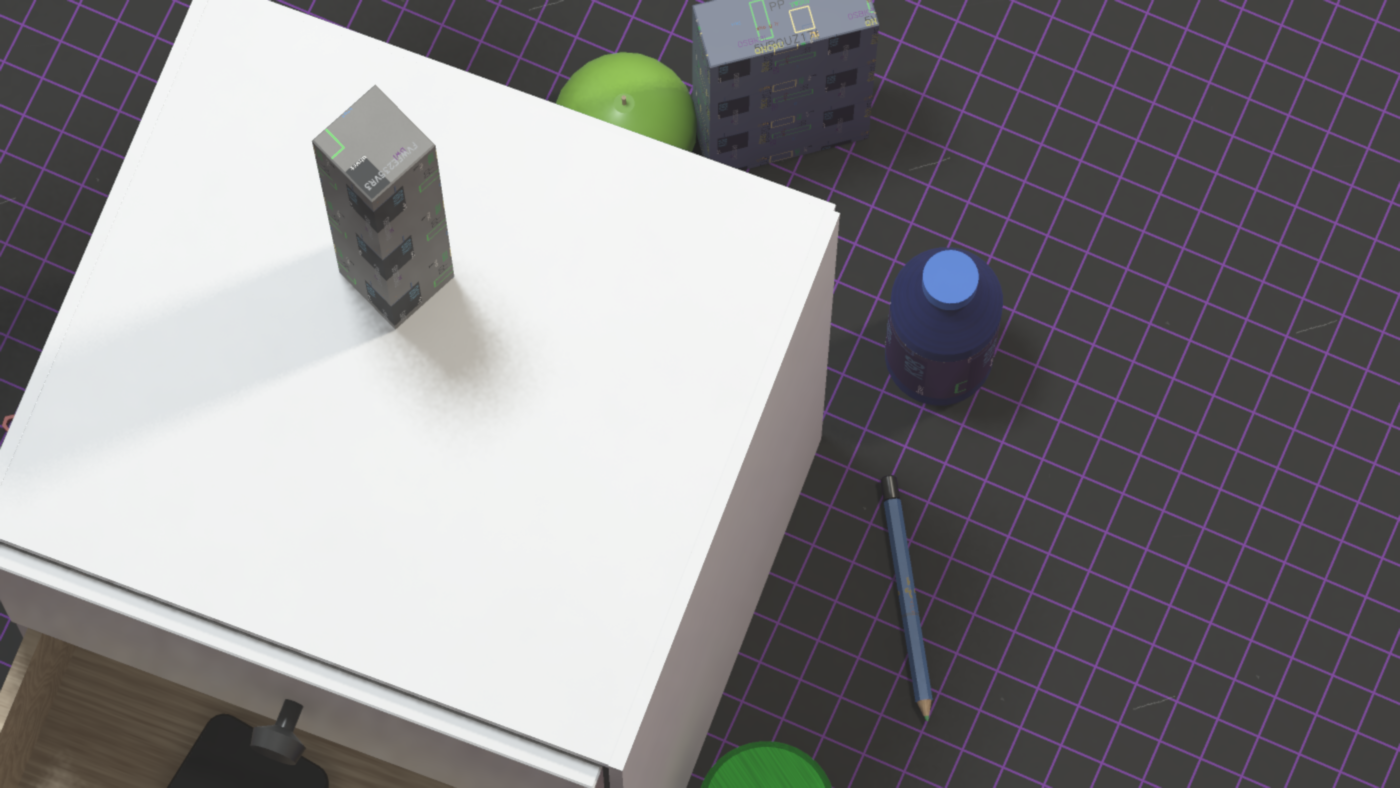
Input: How far off is the spot at x=566, y=244 from whoever took this picture?
Output: 2.69 meters
Input: Camera distance of the bottle @ x=943, y=326?
Output: 2.99 meters
Input: What's the camera's distance to the spot at x=1342, y=113?
Output: 3.15 meters
Input: Estimate, in the real 3D scene, the distance from the pencil @ x=906, y=593 to the box @ x=781, y=77.
Output: 0.30 meters
Input: Give me the depth of the pencil @ x=906, y=593.
Output: 3.06 meters
